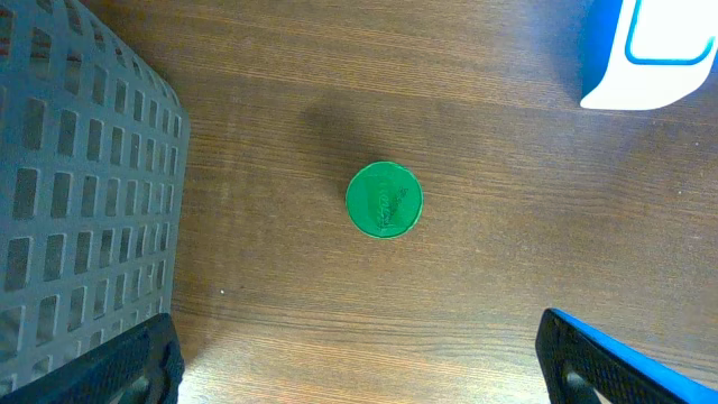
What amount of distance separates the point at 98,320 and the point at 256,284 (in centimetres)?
15.3

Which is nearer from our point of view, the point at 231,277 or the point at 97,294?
the point at 97,294

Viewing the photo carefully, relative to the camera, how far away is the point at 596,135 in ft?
1.27

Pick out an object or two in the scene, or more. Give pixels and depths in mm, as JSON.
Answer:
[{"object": "green-lidded jar", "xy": [384, 199], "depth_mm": 311}]

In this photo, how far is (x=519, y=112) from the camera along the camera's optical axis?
1.284 feet

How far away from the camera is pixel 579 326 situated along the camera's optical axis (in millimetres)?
83

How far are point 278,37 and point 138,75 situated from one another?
0.16 meters

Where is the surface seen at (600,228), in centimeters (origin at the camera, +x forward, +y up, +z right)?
(38.5, -2.7, 25.7)

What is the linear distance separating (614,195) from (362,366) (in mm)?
325

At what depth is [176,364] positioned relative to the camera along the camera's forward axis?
9.7cm

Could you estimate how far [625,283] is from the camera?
1.256 ft

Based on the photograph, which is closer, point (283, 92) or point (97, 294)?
point (97, 294)

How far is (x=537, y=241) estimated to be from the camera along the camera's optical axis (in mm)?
387

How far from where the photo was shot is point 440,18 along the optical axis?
39.7 centimetres

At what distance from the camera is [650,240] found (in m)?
0.38

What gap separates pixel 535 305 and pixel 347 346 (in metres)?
0.21

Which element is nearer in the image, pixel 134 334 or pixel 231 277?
pixel 134 334

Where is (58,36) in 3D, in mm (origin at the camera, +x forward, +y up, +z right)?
(203, 94, -170)
